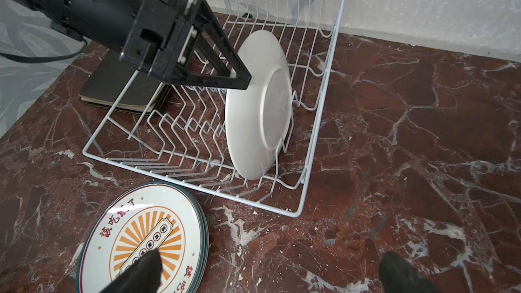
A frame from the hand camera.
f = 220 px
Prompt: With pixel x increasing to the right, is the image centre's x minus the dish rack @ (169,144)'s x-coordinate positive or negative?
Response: positive

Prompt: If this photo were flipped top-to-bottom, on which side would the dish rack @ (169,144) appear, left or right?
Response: left

